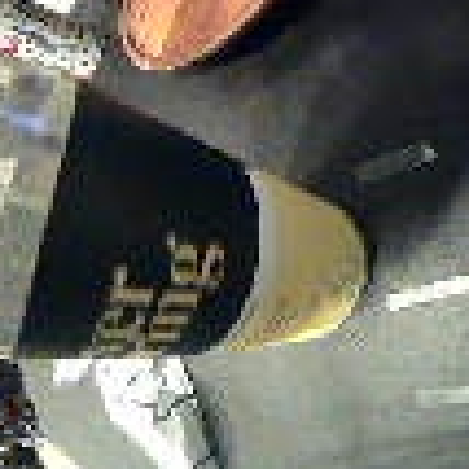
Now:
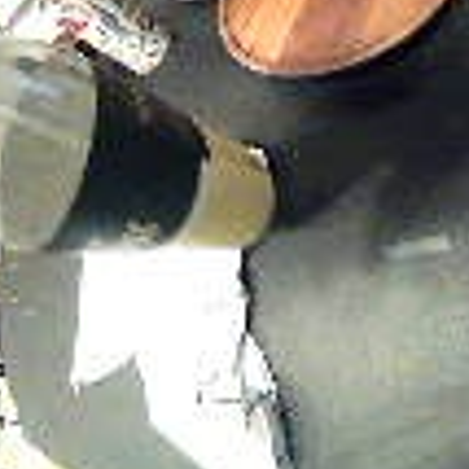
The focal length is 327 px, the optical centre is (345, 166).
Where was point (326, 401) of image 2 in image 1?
[239, 406]
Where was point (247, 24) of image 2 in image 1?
[142, 18]
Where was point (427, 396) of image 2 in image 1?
[329, 413]
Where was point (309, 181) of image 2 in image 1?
hidden
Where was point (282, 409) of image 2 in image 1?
[207, 411]
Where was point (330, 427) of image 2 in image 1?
[247, 432]
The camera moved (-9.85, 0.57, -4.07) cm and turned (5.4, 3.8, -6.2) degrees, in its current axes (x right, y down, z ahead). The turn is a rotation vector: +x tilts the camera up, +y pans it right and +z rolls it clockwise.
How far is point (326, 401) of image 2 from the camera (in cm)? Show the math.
Match in image 1: (239, 406)
Lens distortion: too large to triangulate
Depth by eye: about 22.4 cm
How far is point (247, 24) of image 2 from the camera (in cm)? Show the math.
Match in image 1: (142, 18)
Lens distortion: too large to triangulate
Depth by eye: about 31.1 cm
